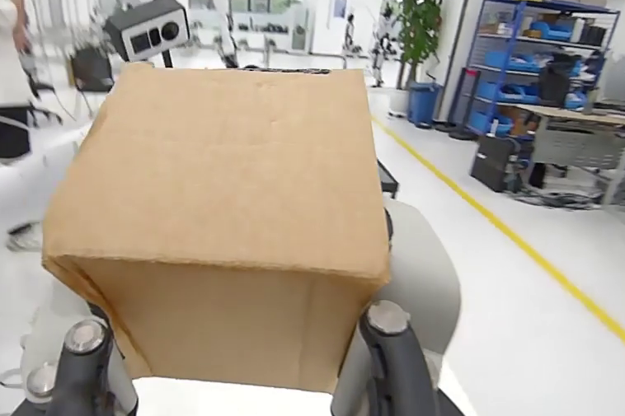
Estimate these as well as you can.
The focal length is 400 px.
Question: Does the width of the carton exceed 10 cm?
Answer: No

